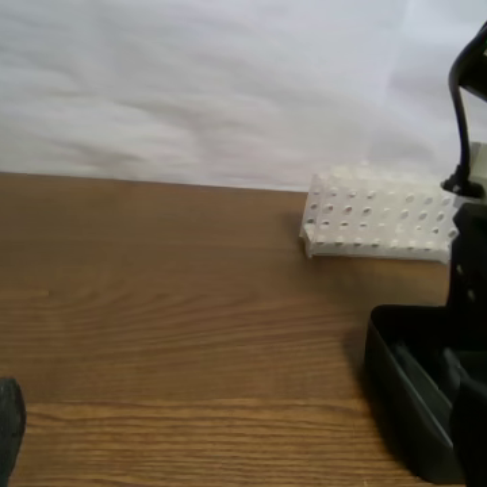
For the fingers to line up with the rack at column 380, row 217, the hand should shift 151mm right.
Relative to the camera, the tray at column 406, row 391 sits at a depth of 289mm.
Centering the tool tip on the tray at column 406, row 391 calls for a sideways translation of 109mm right.
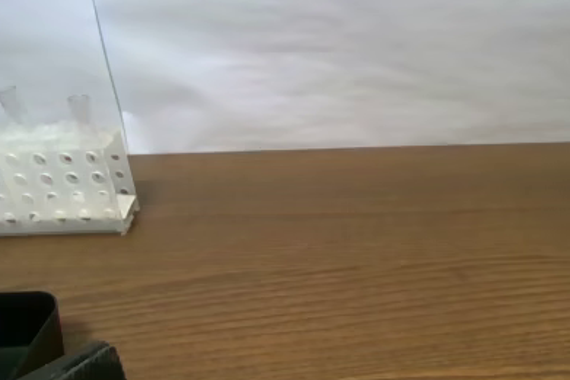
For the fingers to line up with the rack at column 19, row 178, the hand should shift 318mm left.
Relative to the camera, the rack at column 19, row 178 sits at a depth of 421mm.
